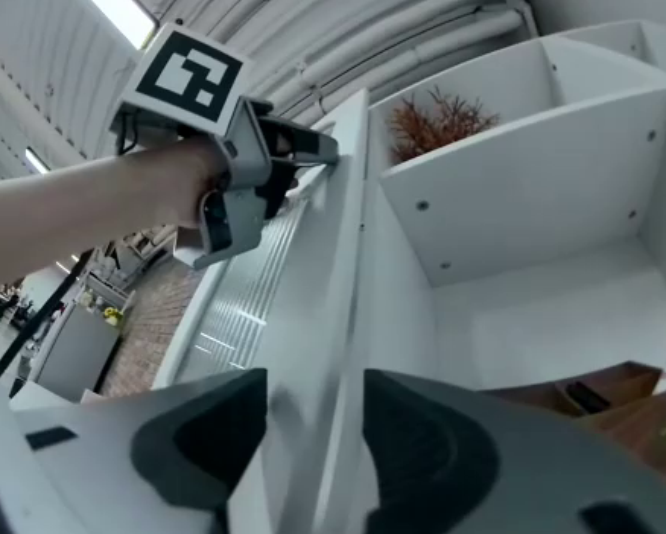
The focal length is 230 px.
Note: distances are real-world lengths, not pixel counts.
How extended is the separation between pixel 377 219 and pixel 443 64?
1070 mm

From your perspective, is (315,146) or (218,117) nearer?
(218,117)

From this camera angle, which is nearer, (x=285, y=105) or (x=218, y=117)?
(x=218, y=117)

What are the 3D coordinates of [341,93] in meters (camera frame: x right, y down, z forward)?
(0.052, -0.797, 0.901)

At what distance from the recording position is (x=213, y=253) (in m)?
0.15

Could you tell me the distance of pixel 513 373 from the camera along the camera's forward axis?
0.838ft

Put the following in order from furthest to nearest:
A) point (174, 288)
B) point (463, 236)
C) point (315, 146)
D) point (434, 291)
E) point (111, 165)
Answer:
1. point (174, 288)
2. point (434, 291)
3. point (463, 236)
4. point (315, 146)
5. point (111, 165)

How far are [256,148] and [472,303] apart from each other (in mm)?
370

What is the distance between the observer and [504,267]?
32.5 cm

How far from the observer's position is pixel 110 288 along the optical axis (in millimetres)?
1947

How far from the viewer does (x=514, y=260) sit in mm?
309

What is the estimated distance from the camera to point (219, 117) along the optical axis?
0.11 meters

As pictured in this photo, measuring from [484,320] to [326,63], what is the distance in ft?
3.64

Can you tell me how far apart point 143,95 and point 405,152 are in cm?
37.2

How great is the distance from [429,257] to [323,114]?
0.98 meters

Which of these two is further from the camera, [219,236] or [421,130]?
[421,130]

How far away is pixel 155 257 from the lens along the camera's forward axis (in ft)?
8.87

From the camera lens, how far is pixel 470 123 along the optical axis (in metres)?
0.32

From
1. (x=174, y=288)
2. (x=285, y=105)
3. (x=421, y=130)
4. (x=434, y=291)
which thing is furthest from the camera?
(x=174, y=288)

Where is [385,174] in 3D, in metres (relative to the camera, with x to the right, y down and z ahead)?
(0.061, -0.105, 0.249)

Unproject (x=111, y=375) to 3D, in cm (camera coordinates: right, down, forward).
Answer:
(-184.9, 96.0, 136.0)

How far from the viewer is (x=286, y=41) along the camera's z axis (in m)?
0.98

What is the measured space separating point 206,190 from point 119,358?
7.642 feet
